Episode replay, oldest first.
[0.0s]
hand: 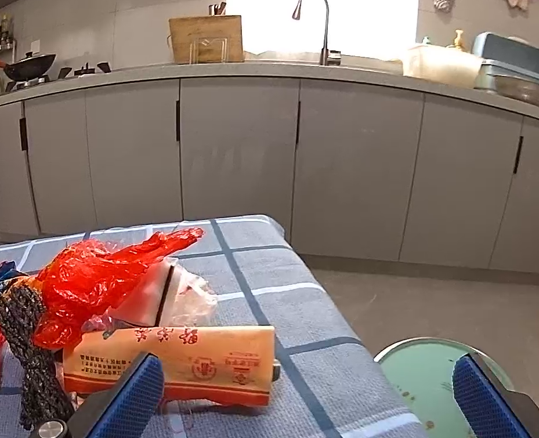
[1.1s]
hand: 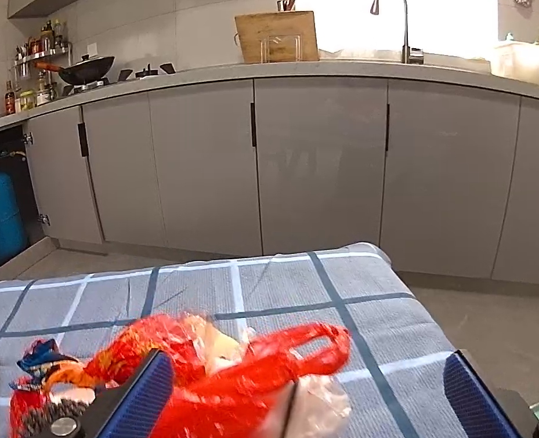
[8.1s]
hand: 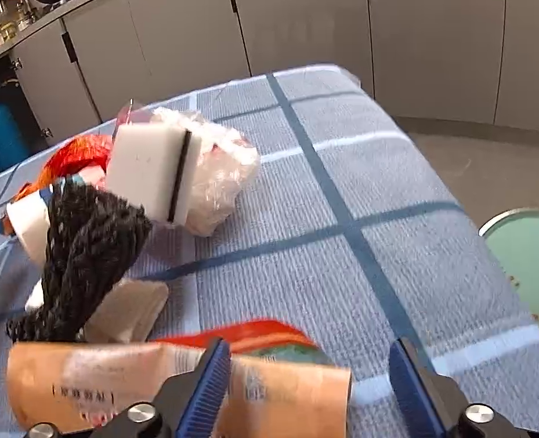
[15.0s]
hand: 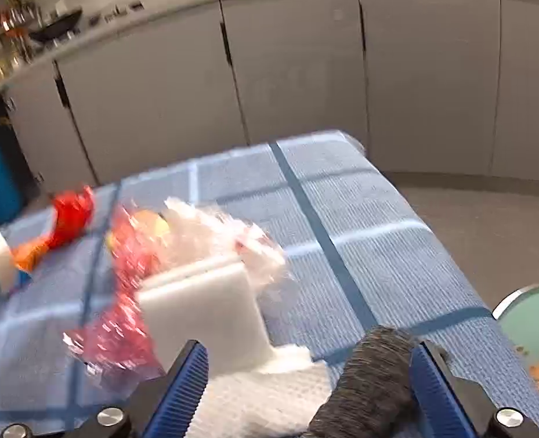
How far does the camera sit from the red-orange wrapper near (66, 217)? 13.2 in
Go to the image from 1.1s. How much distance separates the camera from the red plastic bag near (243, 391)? 5.6 in
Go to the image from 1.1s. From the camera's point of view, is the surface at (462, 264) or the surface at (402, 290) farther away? the surface at (462, 264)
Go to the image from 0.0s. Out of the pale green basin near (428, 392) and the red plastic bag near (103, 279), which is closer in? the red plastic bag
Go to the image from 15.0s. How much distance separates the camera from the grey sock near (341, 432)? 5.4 in
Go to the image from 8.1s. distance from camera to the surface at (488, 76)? 36.8 in
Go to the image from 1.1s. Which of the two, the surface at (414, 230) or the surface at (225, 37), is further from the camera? the surface at (225, 37)
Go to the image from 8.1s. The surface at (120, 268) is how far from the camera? 6.3 in
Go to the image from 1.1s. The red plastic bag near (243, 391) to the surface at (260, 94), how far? 43.3 in
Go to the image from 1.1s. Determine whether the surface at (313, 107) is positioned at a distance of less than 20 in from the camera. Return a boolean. false
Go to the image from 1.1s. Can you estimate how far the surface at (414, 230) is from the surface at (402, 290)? 31.7 in
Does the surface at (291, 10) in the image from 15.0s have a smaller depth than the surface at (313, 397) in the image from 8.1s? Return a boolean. false
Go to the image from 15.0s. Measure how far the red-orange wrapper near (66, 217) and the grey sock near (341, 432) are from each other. 13.0 in
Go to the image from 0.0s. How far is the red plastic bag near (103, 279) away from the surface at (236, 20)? 61.9 in
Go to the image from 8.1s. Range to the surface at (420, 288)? 6.8 in
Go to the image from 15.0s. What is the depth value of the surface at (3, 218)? 60.8 in
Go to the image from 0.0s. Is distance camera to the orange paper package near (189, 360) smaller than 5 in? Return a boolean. false
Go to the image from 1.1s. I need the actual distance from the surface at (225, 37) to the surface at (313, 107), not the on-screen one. 34.1 in
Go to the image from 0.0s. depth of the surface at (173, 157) 51.5 in
